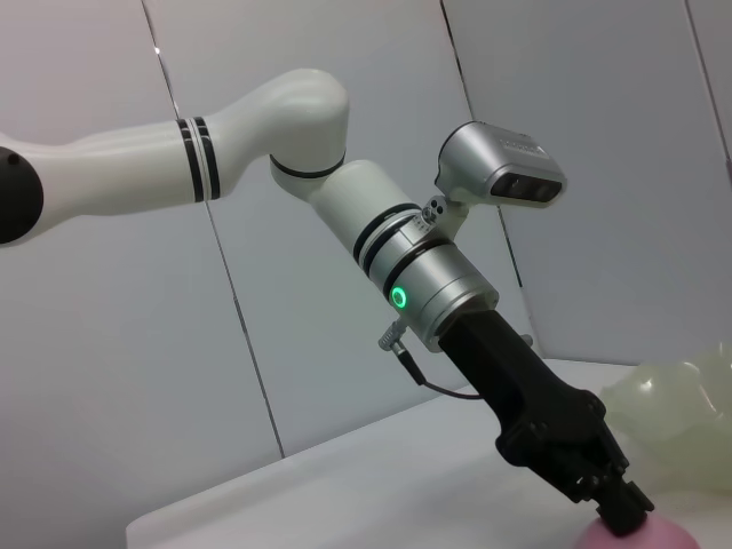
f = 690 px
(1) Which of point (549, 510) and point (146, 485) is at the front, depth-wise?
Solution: Point (549, 510)
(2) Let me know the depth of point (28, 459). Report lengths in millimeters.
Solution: Around 830 millimeters
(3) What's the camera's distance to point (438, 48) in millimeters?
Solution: Around 989 millimeters
